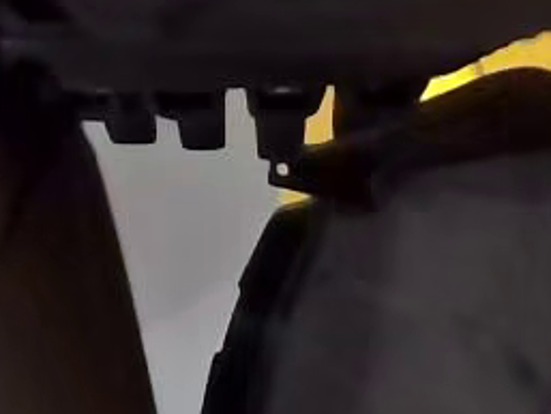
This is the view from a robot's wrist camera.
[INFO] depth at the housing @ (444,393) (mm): 96
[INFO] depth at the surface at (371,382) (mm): 105
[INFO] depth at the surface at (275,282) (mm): 133
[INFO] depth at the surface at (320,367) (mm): 114
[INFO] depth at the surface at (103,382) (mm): 68
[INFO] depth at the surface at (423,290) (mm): 105
